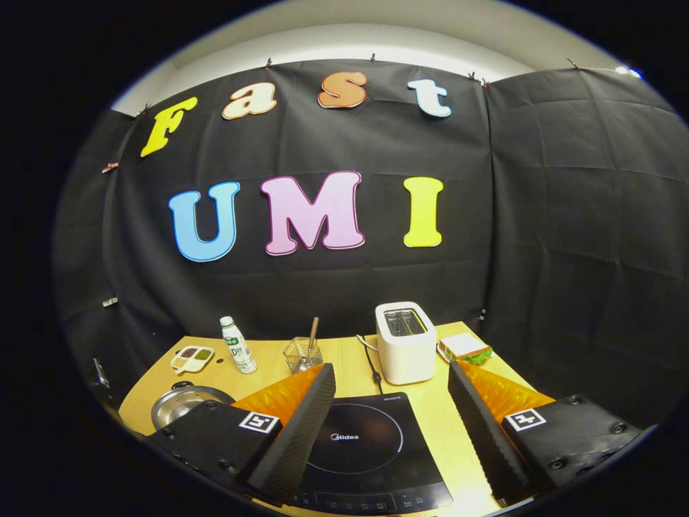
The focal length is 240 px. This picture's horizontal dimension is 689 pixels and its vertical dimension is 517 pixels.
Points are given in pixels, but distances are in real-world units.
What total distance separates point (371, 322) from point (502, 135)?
122.8 cm

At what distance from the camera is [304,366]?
1.811ft

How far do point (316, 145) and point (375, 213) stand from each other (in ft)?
1.292

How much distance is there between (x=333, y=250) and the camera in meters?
0.874

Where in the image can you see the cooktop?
[361, 445]

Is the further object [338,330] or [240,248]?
[338,330]

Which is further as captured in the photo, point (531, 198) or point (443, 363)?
point (531, 198)

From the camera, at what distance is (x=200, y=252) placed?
0.791 metres

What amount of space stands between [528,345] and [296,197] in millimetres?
1197

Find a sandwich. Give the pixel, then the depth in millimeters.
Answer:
(465,347), 514 millimeters

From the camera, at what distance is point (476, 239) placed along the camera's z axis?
917 millimetres

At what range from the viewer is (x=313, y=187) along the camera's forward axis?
0.825 meters

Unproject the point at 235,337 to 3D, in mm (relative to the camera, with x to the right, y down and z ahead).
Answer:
(-320, 244, 564)

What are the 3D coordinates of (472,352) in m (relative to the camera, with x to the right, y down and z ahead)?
(0.319, 0.280, 0.479)

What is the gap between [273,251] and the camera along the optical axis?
0.854 meters

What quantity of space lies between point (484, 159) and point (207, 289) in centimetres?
142.0

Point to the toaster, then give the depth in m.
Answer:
[404, 342], 0.451 m

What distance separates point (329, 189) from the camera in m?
0.834

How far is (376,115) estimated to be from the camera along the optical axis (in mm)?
801

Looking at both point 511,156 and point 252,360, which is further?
point 511,156
